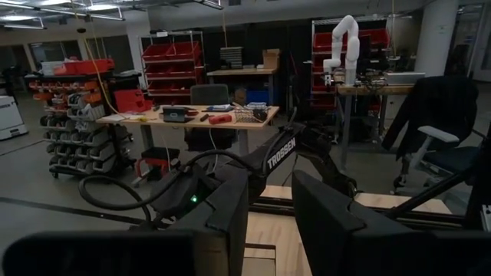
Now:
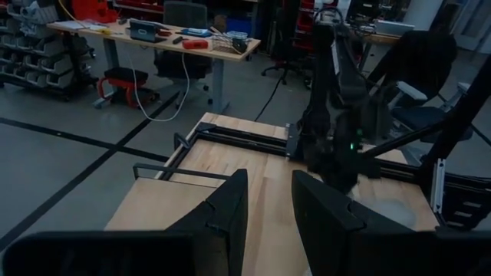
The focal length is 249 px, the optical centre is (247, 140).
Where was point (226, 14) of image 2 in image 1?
[245, 87]
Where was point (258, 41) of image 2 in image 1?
[277, 108]
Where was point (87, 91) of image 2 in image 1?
[126, 172]
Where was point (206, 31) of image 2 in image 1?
[229, 105]
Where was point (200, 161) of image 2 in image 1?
hidden
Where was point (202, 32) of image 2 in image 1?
[225, 107]
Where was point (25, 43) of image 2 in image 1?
[78, 137]
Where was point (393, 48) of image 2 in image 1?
[409, 96]
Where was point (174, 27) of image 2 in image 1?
[200, 107]
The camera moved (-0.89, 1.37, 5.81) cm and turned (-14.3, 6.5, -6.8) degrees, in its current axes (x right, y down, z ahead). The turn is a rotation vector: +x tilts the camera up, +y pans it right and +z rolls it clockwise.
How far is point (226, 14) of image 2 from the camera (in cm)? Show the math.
Same point in image 1: (245, 87)
Lens distortion: small
Without the rotation = (245, 87) rotated by (14.3, -6.5, 6.8) degrees = (226, 15)
Disparity in y = 15 - 14 = 1 px, too small to triangulate
Estimated depth ≈ 446.9 cm
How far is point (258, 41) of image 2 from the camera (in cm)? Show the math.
Same point in image 1: (277, 108)
Lens distortion: small
Without the rotation = (277, 108) rotated by (14.3, -6.5, 6.8) degrees = (257, 44)
Disparity in y = 44 - 41 = 3 px, too small to triangulate
Estimated depth ≈ 242.7 cm
